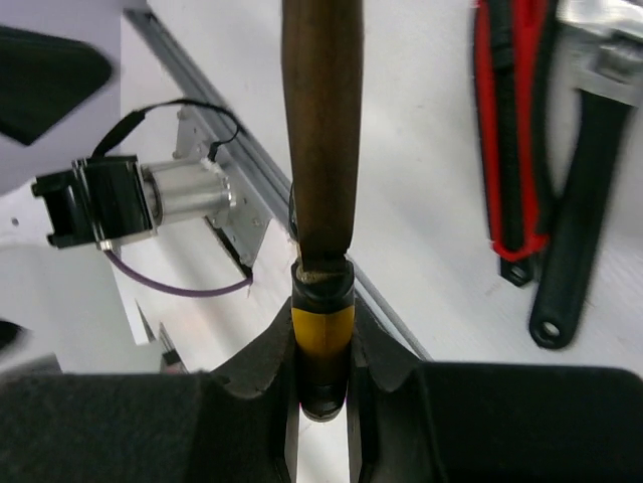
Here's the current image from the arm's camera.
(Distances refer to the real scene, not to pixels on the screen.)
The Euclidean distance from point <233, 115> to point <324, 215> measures 35.9 cm.
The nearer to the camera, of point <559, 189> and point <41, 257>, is point <559, 189>.
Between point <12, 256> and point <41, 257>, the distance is 12.6 cm.
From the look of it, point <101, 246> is 34.8 cm from the camera.
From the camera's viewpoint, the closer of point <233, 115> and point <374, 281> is point <374, 281>.
